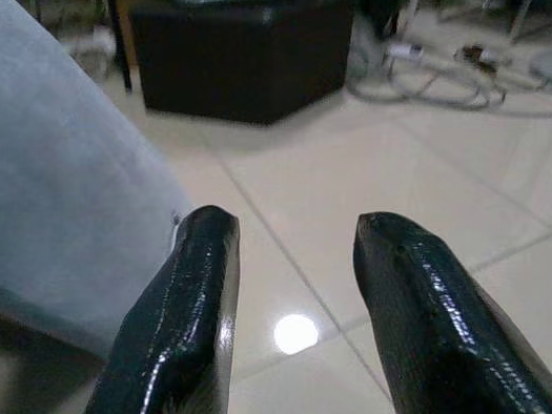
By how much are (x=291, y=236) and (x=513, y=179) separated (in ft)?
1.787

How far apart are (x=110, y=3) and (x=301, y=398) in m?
1.085

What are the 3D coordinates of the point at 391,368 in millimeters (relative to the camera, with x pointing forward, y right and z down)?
(81, 22, 30)

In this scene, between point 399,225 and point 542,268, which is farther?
point 542,268

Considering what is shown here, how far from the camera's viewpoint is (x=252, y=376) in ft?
2.106

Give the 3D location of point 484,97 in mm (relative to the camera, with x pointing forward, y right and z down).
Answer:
(1290, 626, -332)

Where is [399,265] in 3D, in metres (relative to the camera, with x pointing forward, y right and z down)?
(0.072, 0.021, 0.010)

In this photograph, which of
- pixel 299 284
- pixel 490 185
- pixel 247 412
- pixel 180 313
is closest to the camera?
pixel 180 313

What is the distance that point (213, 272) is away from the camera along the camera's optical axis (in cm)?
6.8

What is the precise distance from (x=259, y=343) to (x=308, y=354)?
0.079 metres

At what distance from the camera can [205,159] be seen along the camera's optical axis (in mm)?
1015

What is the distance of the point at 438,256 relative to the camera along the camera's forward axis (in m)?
0.071

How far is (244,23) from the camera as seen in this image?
950 millimetres

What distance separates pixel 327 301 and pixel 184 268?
70.3 cm

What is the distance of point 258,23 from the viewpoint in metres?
0.943

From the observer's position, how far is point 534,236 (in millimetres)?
865

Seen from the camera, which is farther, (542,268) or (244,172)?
(244,172)

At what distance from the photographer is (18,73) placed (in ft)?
0.987

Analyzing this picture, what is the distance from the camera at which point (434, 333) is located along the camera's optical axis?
0.203ft

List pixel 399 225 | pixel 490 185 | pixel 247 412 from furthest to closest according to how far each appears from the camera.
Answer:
pixel 490 185
pixel 247 412
pixel 399 225

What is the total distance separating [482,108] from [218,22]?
78.7 cm

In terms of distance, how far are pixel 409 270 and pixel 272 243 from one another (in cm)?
77.0

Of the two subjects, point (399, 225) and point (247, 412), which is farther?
point (247, 412)
